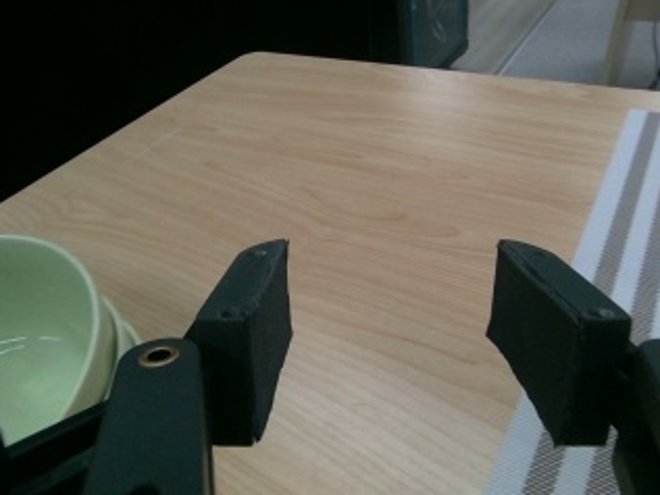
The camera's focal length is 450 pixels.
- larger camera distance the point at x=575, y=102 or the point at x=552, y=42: The point at x=552, y=42.
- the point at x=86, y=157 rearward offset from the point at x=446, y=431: 28.4 centimeters.
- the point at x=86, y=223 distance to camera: 40.4 centimeters.
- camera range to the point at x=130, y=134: 52.2 centimeters.
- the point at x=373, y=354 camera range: 25.7 centimeters.
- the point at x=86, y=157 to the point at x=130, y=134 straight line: 5.2 centimeters.
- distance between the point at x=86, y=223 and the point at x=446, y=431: 34.5 centimeters.
